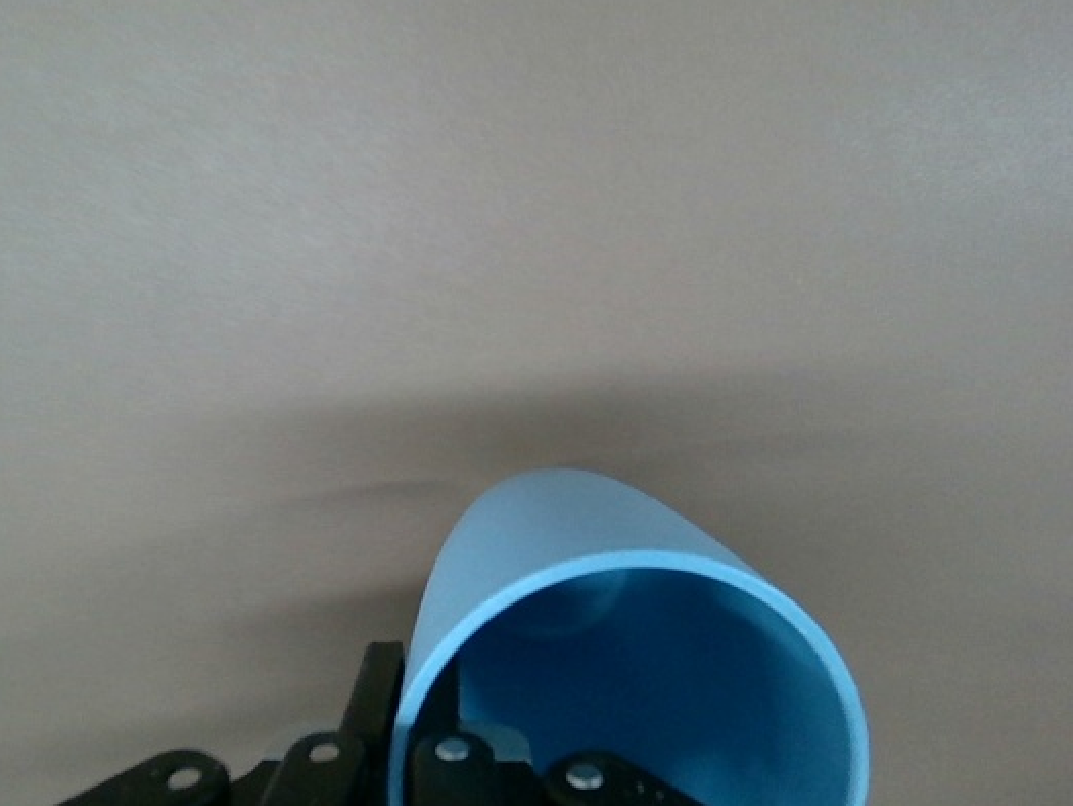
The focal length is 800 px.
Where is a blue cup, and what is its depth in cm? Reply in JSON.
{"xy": [599, 627], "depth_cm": 23.5}
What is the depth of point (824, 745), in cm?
13.9
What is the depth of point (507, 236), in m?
0.248
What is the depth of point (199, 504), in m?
0.249
